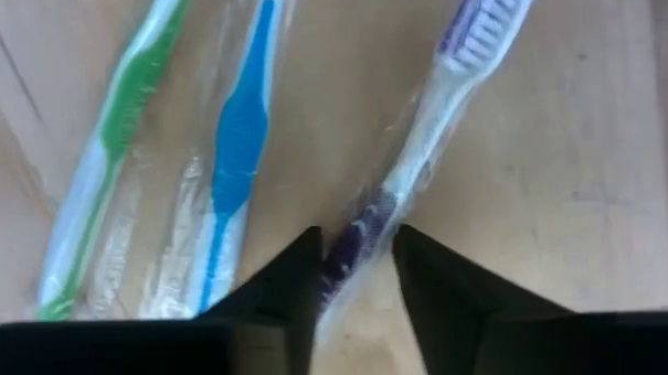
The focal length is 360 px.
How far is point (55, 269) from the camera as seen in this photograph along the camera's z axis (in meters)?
0.116

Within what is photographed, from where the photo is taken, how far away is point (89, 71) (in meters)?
0.096

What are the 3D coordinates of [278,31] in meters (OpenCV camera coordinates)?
(-0.014, -0.040, 0.090)

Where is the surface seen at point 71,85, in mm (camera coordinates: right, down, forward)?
(-71, -28, 96)

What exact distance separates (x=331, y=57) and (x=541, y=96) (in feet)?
0.178

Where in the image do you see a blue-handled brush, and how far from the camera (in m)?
[241,142], 0.098 m

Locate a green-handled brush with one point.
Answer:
[113, 142]

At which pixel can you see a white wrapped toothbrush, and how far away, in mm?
(416,131), 96 mm

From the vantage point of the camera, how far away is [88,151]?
0.336 ft

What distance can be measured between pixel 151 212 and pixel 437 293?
84 millimetres

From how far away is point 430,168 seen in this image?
99 mm

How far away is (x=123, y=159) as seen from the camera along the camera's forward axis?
0.338 feet

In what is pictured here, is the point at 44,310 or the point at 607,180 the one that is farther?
the point at 44,310

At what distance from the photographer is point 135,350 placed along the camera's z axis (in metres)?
0.034

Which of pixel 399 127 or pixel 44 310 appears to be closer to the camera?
pixel 399 127

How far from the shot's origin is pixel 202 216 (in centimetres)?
10.6

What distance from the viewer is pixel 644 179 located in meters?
0.098

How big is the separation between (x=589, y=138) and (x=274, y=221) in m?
0.089
